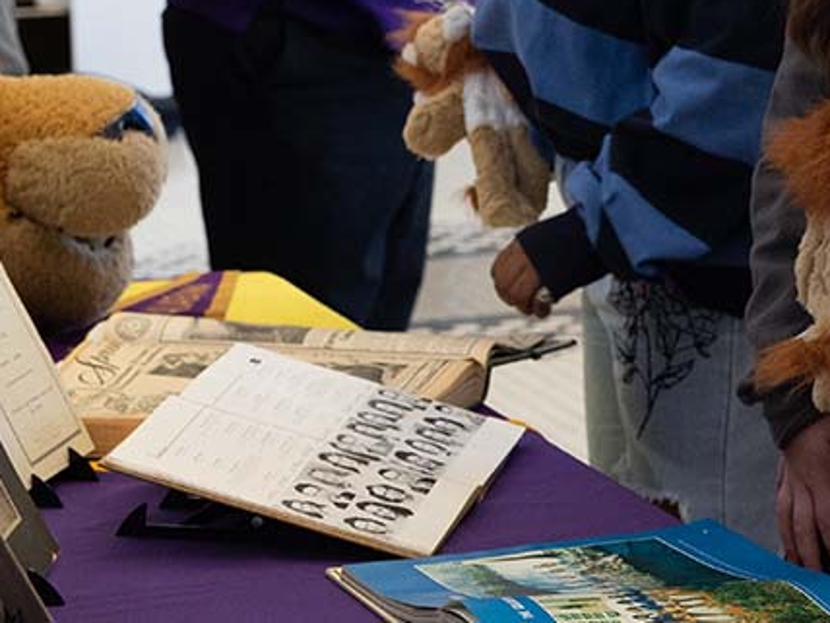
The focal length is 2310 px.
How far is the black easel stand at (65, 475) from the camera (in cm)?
178.3
